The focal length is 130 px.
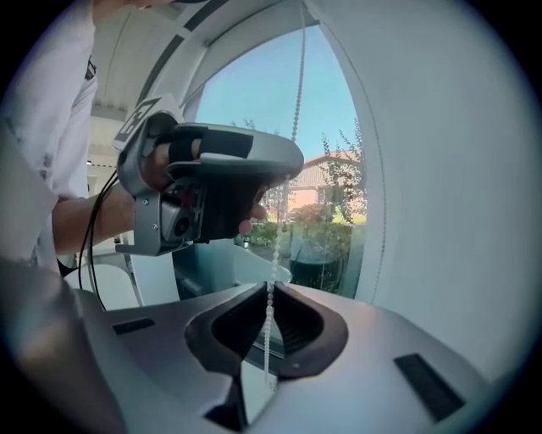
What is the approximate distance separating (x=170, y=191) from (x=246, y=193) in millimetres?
79

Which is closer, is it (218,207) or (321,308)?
(321,308)

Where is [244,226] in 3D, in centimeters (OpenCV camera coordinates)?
(-2.9, 0.9, 13.7)

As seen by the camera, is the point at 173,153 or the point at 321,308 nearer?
the point at 321,308

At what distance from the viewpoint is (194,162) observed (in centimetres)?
9.4

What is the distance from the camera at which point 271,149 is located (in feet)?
0.327

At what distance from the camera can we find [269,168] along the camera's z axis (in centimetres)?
10.2

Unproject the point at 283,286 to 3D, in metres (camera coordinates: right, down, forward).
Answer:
(0.008, 0.042, 0.075)

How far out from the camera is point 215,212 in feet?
0.420

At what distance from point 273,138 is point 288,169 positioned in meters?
0.030

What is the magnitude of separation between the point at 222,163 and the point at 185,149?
0.136 ft

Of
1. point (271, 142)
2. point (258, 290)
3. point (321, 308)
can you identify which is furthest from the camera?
point (271, 142)

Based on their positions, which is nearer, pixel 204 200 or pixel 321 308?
pixel 321 308

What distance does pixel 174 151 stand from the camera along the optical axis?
9.3cm

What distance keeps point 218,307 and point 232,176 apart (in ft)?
0.323

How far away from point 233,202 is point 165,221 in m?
0.069

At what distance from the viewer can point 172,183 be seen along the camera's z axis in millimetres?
108

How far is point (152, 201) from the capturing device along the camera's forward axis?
98 mm

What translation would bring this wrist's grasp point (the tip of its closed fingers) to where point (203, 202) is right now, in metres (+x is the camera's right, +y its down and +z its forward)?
(-0.062, -0.070, 0.016)

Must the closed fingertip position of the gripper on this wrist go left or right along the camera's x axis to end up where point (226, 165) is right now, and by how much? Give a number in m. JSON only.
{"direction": "left", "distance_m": 0.029}

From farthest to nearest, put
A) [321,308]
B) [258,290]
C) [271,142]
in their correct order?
[271,142]
[258,290]
[321,308]

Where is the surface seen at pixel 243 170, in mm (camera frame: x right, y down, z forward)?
(-23, -40, 100)

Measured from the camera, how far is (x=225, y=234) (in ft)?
0.453

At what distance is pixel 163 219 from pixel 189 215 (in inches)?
0.98

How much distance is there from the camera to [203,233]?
133 mm

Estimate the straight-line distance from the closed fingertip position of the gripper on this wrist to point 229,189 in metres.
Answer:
0.090
